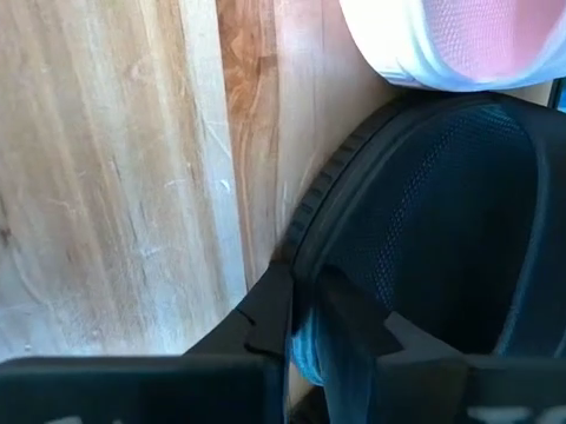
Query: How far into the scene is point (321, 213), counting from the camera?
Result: 3.9 in
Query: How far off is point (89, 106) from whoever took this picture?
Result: 2.5 in
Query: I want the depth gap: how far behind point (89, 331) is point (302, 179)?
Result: 1.1 in
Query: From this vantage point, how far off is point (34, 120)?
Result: 2.3 in
